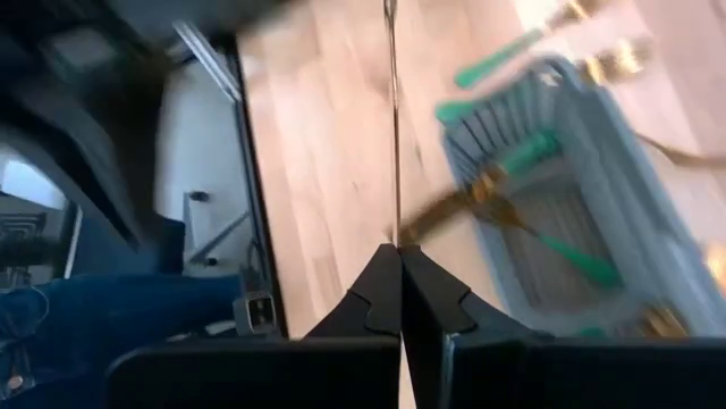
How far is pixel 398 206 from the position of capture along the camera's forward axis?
0.435m

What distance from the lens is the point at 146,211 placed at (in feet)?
0.579

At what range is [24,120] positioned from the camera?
150 millimetres

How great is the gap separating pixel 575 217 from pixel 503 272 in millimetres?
85

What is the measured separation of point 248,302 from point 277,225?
11.1 cm

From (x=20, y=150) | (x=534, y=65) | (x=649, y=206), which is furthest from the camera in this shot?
(x=534, y=65)

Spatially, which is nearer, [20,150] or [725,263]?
[20,150]

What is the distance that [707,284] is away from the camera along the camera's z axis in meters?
0.165

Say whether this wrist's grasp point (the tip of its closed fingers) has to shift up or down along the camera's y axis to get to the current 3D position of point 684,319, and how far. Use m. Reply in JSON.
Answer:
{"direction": "down", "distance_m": 0.044}

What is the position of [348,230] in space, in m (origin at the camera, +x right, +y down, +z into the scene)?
(-0.013, 0.033, 0.463)

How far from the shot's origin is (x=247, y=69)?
1.876 feet

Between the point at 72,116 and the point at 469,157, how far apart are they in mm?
254

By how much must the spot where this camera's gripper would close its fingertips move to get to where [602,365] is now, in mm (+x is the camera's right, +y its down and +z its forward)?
(12, -3, -75)

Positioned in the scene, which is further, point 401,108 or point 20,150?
point 401,108

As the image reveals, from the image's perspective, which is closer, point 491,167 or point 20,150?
point 20,150

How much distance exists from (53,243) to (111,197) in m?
1.429

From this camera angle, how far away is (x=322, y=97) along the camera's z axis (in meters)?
0.501

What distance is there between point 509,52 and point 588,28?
0.241 feet

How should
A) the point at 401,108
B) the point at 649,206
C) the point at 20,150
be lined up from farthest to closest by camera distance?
the point at 401,108 → the point at 649,206 → the point at 20,150

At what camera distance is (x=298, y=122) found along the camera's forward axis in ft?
1.692

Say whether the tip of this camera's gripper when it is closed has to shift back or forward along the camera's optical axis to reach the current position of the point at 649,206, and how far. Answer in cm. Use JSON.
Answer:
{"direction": "forward", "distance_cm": 7.0}

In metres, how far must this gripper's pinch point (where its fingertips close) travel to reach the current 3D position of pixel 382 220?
0.335

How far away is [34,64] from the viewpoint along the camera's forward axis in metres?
0.142

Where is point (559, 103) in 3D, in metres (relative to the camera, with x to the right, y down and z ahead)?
(0.138, -0.068, 0.254)

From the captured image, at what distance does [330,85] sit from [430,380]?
469 millimetres

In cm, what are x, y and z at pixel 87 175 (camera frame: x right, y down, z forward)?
(-12.1, -1.2, 16.5)

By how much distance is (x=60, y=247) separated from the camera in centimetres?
127.1
